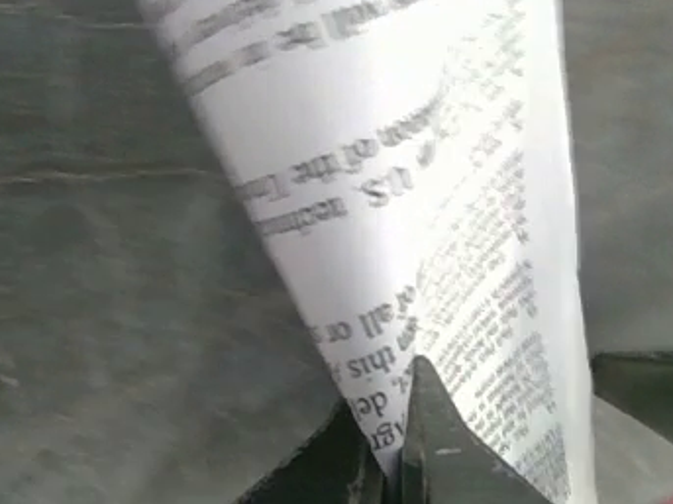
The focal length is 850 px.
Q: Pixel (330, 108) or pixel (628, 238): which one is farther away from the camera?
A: Looks like pixel (628, 238).
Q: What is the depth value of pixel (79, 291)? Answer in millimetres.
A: Close to 172mm.
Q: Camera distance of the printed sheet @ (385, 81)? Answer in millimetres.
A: It's about 109mm away.
